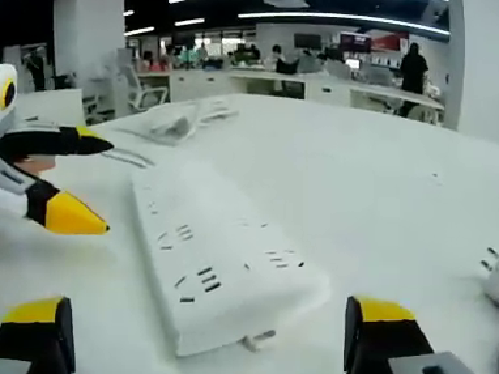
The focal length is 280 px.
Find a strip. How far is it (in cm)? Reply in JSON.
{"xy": [218, 249], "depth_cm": 16.4}
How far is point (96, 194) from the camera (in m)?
0.302
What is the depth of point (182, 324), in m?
0.126
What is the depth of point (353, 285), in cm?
16.2
